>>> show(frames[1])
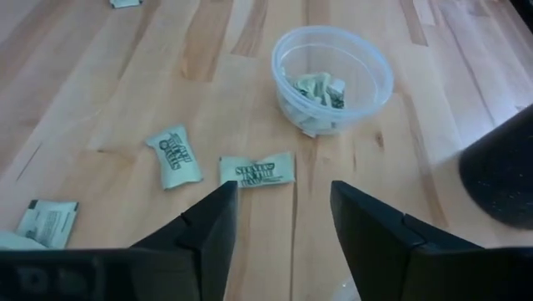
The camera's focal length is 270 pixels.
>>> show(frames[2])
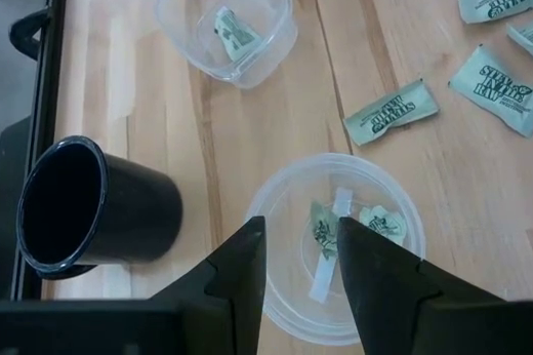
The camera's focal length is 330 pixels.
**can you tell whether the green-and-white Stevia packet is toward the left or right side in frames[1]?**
left

